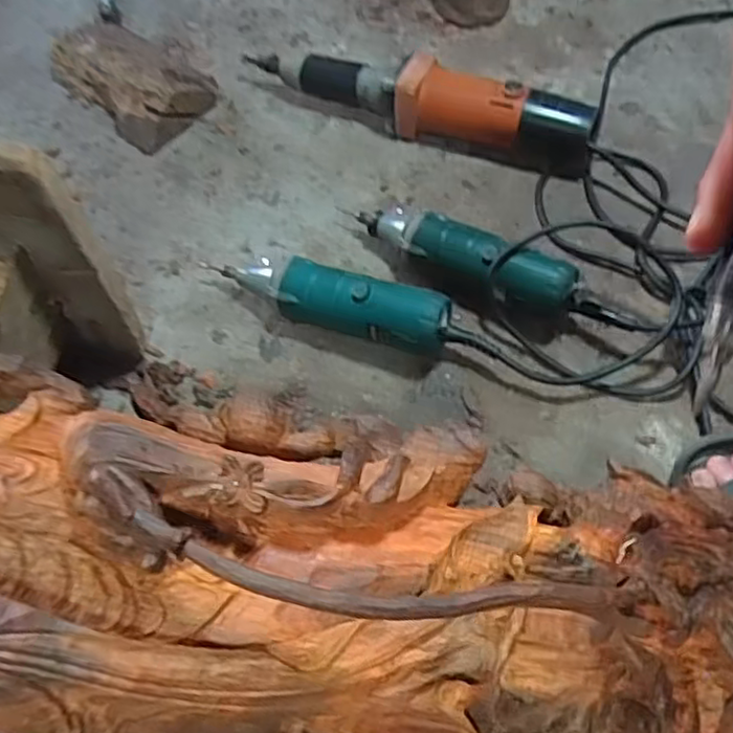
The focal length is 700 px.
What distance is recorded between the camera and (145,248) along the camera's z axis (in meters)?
0.69

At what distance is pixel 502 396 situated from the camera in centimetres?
58.1

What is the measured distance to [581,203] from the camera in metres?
0.69

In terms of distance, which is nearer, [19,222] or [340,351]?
[19,222]

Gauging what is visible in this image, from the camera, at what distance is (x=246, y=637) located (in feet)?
0.89

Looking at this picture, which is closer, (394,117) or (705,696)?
(705,696)

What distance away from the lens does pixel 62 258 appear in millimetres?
491

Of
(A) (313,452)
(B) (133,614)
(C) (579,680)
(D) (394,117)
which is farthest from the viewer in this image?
(D) (394,117)

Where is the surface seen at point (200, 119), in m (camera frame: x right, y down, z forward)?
(-0.186, -0.276, 0.788)

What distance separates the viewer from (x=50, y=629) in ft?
0.80

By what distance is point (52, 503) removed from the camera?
276 millimetres

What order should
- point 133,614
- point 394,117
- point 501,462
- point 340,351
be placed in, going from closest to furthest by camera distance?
1. point 133,614
2. point 501,462
3. point 340,351
4. point 394,117

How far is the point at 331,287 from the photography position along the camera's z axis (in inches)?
23.28

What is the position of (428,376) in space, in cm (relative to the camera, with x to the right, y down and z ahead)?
(5.2, 0.8, 58.9)

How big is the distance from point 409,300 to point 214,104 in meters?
0.39

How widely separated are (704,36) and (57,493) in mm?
847

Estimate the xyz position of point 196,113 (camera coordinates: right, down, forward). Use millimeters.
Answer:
(-187, -279, 776)

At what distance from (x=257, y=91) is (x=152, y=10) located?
240 mm

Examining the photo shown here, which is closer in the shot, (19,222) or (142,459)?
(142,459)

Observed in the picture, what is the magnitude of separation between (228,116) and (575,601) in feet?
2.25

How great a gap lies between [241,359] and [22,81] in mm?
522

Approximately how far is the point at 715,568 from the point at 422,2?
2.689 feet

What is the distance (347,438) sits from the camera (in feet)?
1.26
